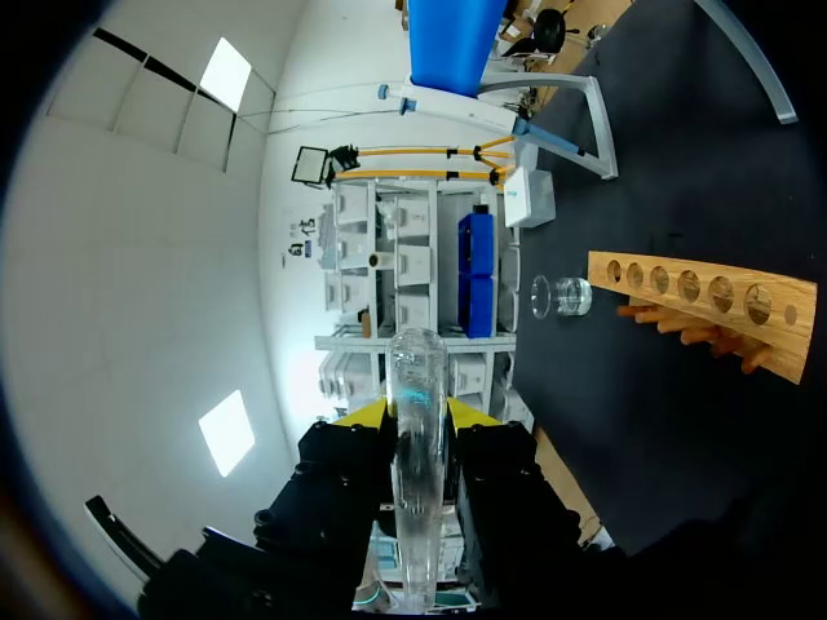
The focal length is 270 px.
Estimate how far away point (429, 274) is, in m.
1.785
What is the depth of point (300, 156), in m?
1.473
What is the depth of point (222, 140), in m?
1.518
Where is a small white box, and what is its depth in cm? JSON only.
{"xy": [467, 364], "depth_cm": 192.5}
